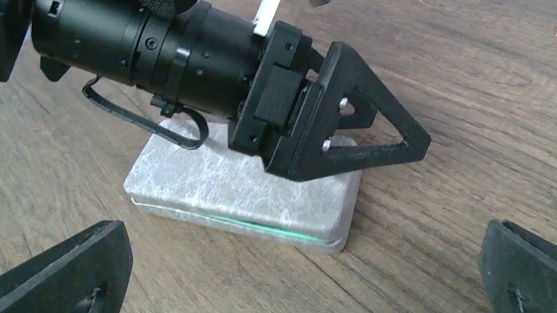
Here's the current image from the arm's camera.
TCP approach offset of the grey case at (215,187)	13.3 cm
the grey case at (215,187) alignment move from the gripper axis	5.7 cm to the left; 8.3 cm down
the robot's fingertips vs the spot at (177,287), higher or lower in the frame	higher
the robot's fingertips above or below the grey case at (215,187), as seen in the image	below
